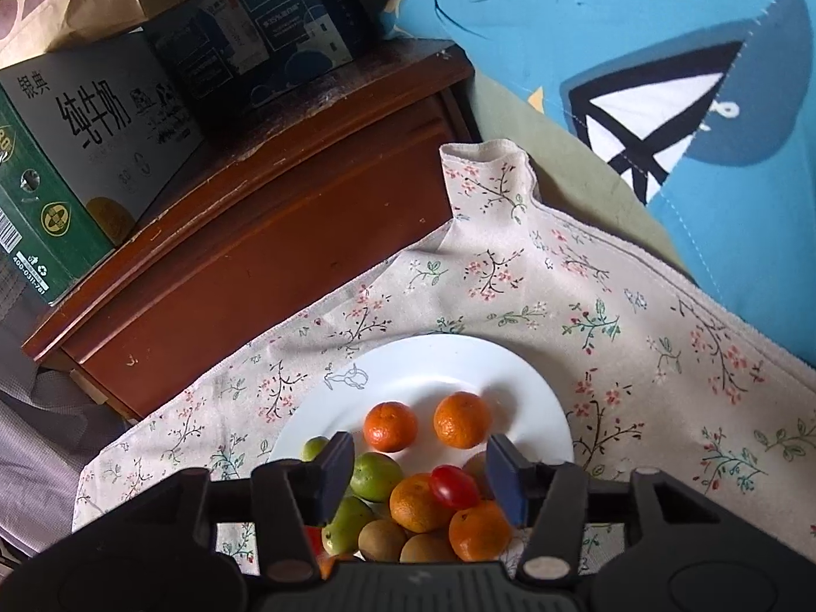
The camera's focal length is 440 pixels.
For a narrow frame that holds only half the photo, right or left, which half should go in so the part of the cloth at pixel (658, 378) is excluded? left
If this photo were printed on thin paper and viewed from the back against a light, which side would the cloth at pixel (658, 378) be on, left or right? left
